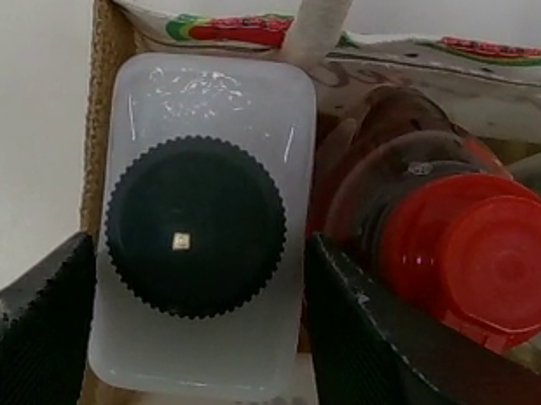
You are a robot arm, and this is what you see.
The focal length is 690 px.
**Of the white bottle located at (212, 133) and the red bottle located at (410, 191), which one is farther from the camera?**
the white bottle

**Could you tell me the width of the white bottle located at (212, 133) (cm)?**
4.2 cm

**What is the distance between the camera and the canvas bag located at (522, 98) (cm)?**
19.0 cm

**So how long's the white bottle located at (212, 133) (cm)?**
7.2 cm

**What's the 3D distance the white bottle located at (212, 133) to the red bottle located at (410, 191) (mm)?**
46 mm

